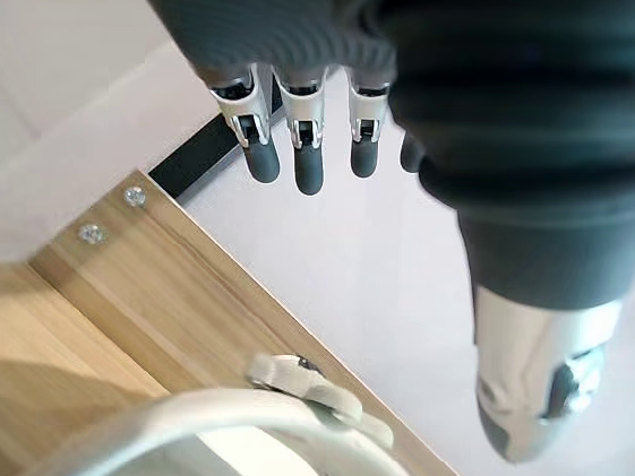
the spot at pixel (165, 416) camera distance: 8.1 centimeters.
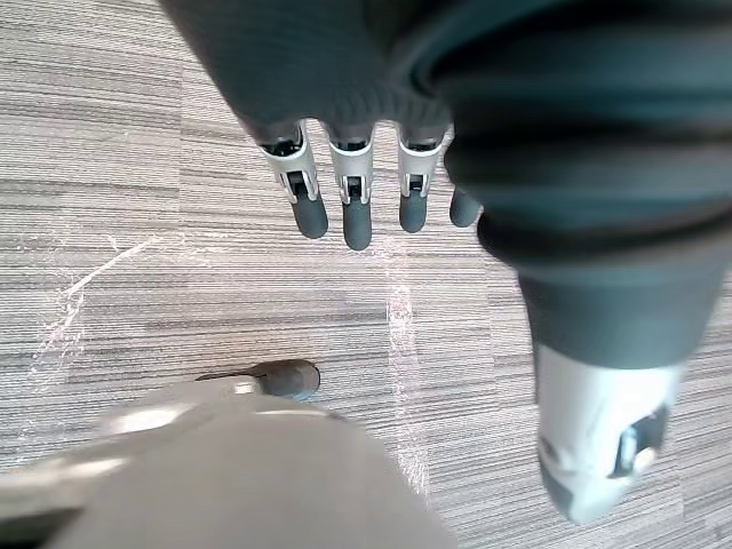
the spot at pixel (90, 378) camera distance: 45.2 centimeters.
